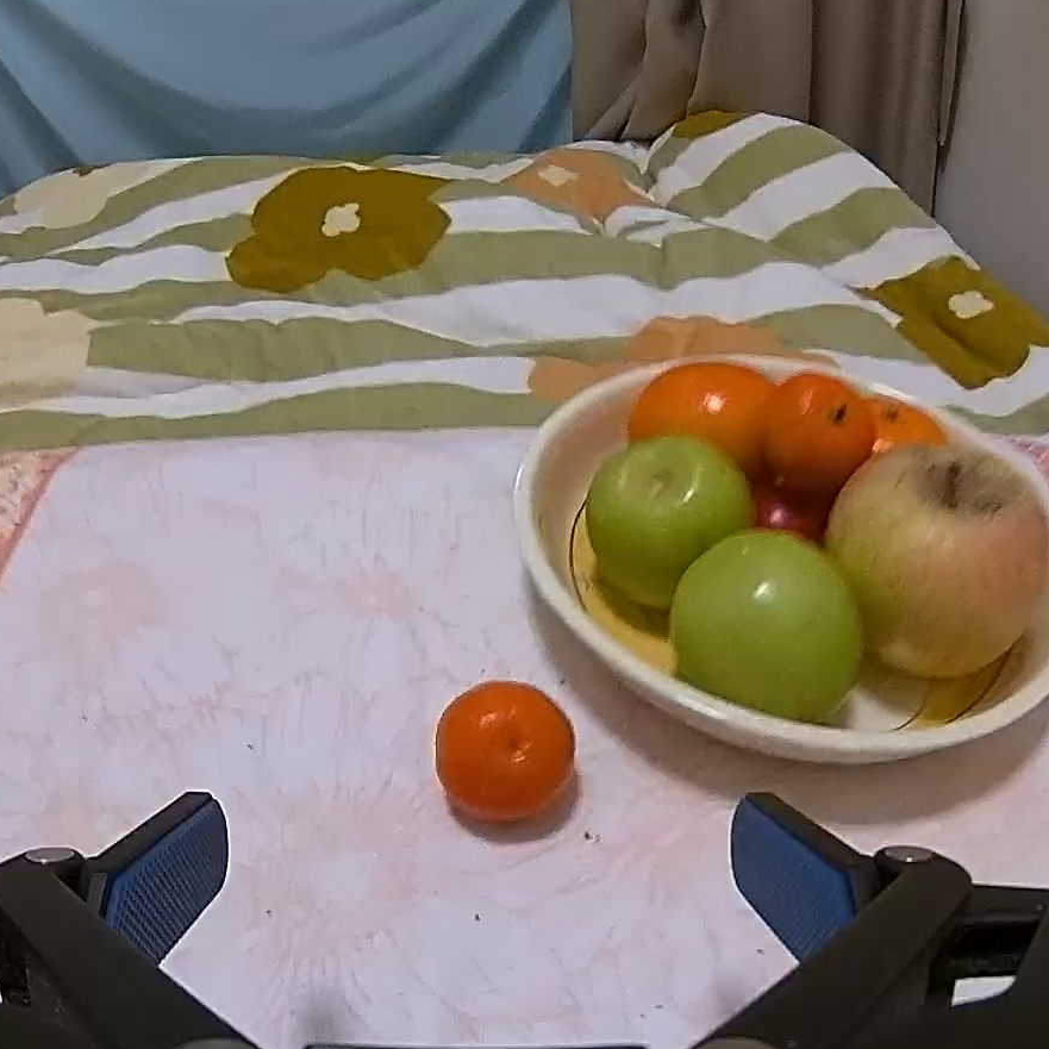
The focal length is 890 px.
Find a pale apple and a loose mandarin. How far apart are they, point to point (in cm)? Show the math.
Pale apple: at (940, 562), depth ≈ 21.9 cm
Loose mandarin: at (505, 750), depth ≈ 22.4 cm
Difference in the image plane ≈ 12.9 cm
Depth difference = 22.4 − 21.9 = 0.5 cm
Total distance = √(difference in the image plane² + depth difference²) = √(12.9² + 0.5²) = 12.9 cm
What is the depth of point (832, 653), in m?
0.219
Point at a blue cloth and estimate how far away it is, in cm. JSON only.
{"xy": [235, 18], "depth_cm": 120.4}
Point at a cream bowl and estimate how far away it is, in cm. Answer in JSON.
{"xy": [788, 726], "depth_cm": 21.5}
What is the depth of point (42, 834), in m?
0.237
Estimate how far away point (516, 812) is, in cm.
22.8
